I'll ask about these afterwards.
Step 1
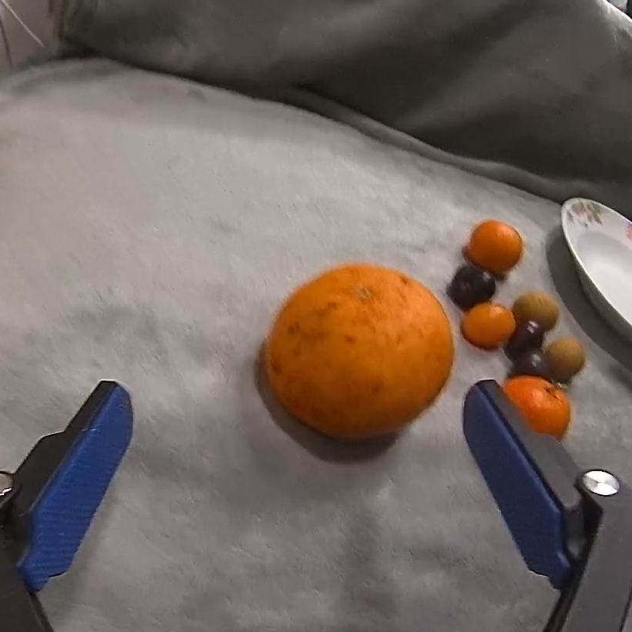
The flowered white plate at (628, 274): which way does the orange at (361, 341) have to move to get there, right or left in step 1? Right.
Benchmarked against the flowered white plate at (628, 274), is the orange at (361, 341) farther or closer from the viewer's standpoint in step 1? Closer.
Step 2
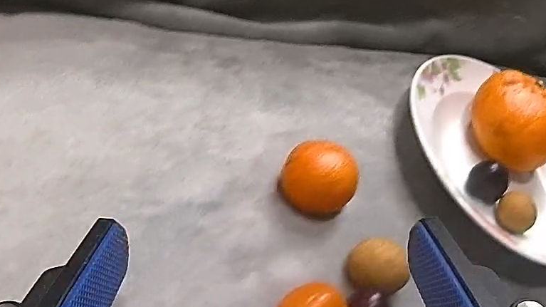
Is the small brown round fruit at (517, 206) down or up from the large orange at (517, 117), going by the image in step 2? Down.
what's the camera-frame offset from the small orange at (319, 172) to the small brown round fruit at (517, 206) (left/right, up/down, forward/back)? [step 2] 5.1 inches right, 1.2 inches down and 1.3 inches forward.
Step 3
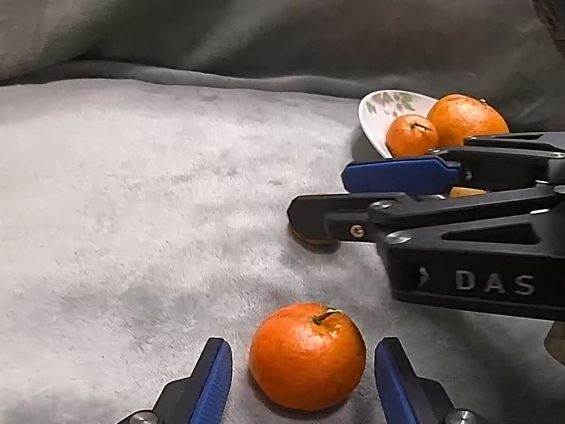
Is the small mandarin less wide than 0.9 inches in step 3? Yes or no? No.
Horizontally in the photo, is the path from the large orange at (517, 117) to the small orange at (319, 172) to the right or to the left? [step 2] Left.
